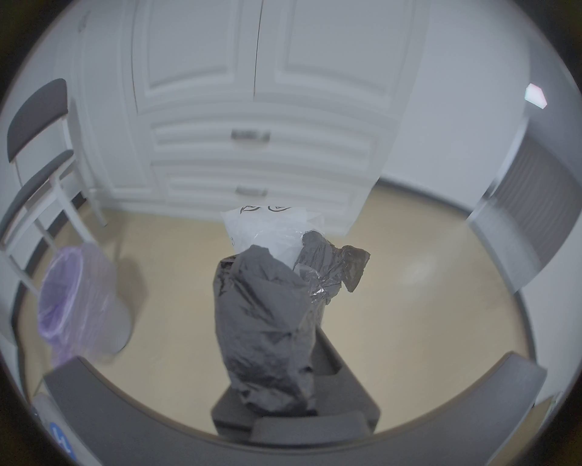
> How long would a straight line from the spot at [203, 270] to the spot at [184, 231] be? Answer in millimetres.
214 millimetres
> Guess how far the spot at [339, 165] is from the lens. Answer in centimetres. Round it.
42 centimetres
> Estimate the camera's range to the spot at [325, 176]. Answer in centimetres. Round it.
46 centimetres
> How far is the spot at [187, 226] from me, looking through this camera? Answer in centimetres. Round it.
57 centimetres
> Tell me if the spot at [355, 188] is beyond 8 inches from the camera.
Yes
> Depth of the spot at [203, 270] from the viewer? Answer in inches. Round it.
18 inches
